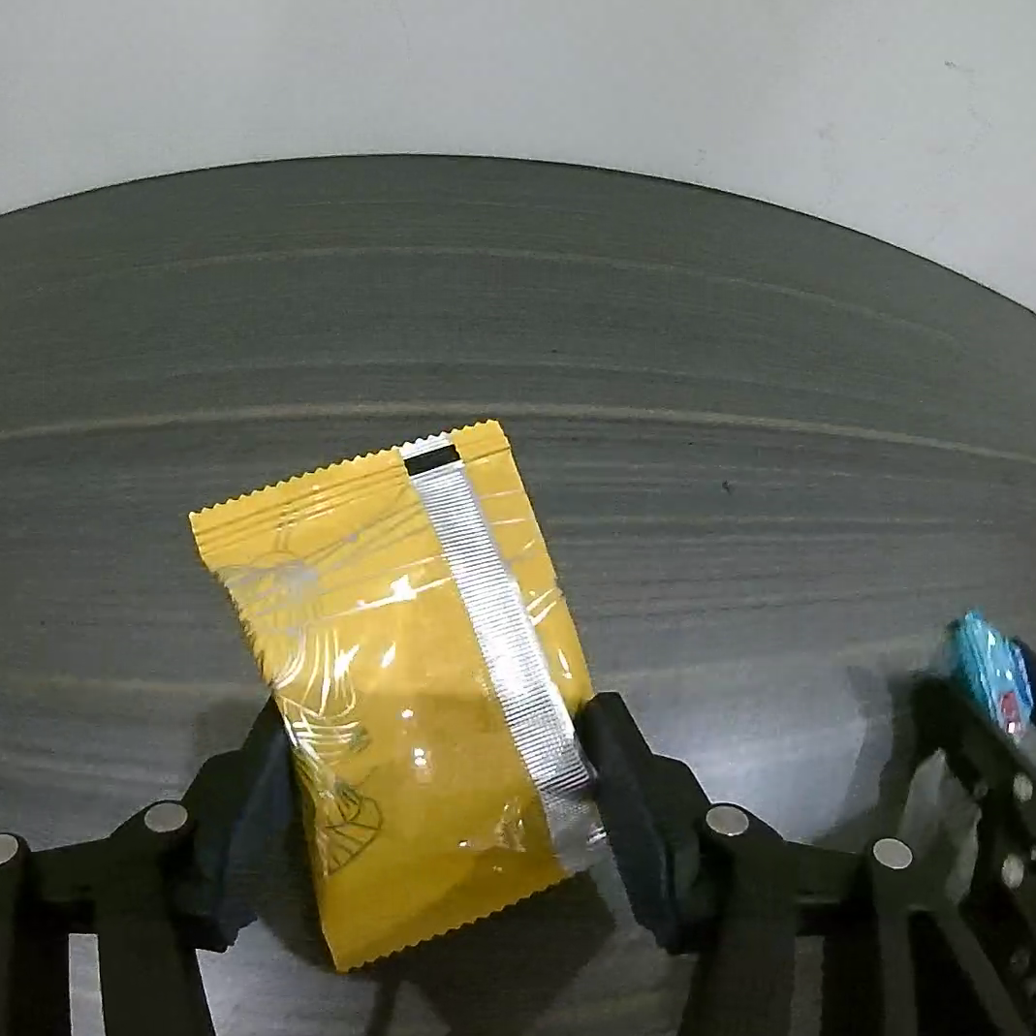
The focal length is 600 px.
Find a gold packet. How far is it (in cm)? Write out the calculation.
Pixel: (391, 583)
Edge pixels: (287, 734), (577, 639)
Size in pixels = sqrt((577 - 287)^2 + (734 - 639)^2) = 305 px
True size: about 5.8 cm
Depth = focal length * true size / size in pixels = 600 * 5.8 / 305 = 11.4 cm
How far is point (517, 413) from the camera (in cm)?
16.0
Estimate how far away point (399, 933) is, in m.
0.098
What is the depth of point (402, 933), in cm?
9.8
